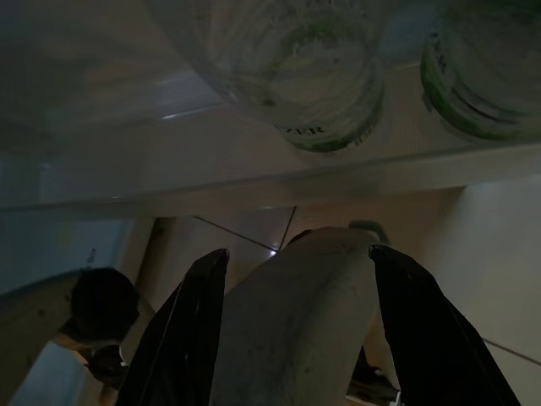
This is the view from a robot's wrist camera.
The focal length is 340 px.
Depth of the spot at x=155, y=373 from the viewer? Round it. Tell me briefly. Answer: The spot at x=155, y=373 sits about 0.06 meters away.
Along the viewing direction, how far away is the spot at x=212, y=332? Round it. Tell me briefly. Answer: About 0.09 meters from the camera.
What's the depth of the spot at x=117, y=249 in this frame? Round it. Tell me briefly. Answer: About 0.69 meters.
I want to know how far the spot at x=217, y=255 is from the camera. Round it. Tell me briefly. Answer: 0.10 meters or so.
